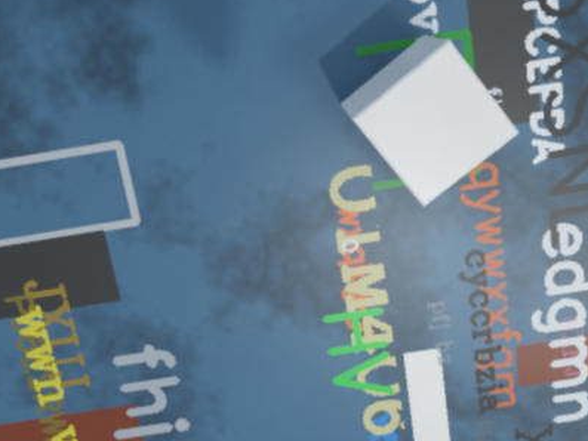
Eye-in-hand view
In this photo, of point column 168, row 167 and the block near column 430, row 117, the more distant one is point column 168, row 167.
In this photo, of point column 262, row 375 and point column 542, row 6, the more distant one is point column 262, row 375.
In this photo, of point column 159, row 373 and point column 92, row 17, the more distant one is point column 159, row 373.
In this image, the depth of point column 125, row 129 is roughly 25.3 cm.
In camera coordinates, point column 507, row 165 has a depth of 26.3 cm.
